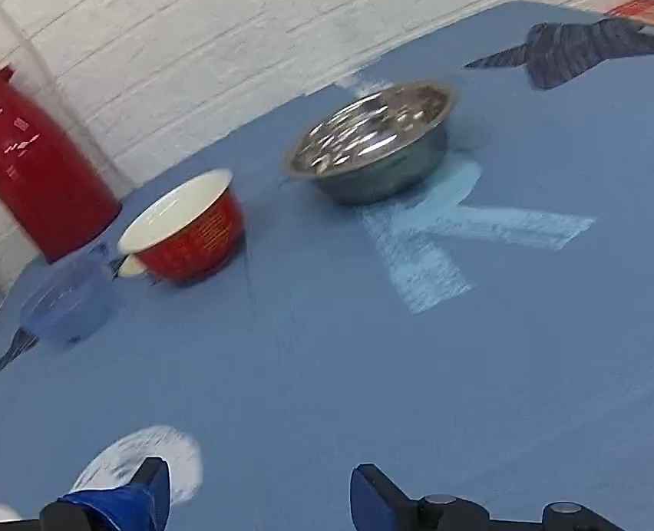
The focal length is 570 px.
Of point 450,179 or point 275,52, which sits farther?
point 275,52

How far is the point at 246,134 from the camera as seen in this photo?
76.3 centimetres

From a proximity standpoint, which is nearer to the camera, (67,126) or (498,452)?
(498,452)

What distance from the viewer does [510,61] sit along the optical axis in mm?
551

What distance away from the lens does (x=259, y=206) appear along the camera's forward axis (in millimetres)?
525

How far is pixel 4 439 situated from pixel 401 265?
34.3 centimetres

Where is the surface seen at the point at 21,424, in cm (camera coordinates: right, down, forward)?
(-24.8, 12.6, 40.6)

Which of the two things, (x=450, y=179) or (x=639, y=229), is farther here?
(x=450, y=179)

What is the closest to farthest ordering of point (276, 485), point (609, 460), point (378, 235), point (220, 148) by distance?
point (609, 460)
point (276, 485)
point (378, 235)
point (220, 148)

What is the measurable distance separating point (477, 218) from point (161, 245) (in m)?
0.226

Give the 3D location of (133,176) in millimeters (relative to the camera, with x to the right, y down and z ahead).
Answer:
(-289, -140, 829)

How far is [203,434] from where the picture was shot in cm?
29.8

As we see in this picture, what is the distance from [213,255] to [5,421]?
0.234 m

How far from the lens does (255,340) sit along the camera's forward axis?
348mm

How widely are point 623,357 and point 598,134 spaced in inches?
8.02

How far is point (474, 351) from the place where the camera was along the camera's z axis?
0.261 meters

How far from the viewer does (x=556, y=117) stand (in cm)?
40.6

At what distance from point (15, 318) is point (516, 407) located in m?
0.627

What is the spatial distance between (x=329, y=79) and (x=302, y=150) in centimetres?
39.0

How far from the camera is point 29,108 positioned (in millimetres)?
689

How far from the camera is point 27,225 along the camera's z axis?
719mm

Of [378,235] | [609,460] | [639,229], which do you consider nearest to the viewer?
[609,460]

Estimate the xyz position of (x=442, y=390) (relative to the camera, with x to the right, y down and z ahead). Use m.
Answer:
(0.052, 0.055, 0.250)
